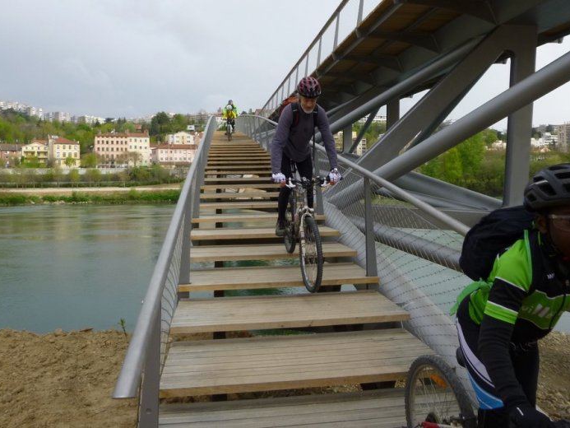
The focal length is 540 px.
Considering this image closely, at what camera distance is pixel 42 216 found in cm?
5485

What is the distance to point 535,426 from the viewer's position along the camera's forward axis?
4.62 feet

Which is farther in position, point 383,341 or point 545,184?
point 383,341

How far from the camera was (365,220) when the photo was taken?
4687 millimetres

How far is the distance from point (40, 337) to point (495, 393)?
829 cm

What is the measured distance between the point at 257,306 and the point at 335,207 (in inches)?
107

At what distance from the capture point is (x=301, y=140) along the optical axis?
5252mm

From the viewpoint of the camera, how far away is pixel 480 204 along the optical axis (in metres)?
8.05

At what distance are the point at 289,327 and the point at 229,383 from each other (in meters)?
0.85

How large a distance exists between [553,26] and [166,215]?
175ft

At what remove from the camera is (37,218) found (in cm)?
5265

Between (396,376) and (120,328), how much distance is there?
1440 centimetres

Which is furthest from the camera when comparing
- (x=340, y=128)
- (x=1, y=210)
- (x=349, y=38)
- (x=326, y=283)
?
(x=1, y=210)

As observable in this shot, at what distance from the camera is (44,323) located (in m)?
18.4

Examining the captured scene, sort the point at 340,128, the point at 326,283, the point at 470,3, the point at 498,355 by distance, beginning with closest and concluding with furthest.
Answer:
the point at 498,355 → the point at 326,283 → the point at 470,3 → the point at 340,128

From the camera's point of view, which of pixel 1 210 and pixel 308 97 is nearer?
pixel 308 97

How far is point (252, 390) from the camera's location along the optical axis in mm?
3002

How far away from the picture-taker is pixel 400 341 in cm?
362

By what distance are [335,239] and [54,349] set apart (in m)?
4.60

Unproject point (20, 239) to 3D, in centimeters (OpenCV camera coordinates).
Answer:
(-1853, 182, 3842)

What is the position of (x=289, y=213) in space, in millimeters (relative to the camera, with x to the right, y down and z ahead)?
(51, -4, 5493)

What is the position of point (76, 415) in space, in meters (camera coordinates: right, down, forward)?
(-2.14, 2.06, 5.60)

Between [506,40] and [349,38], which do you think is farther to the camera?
[349,38]
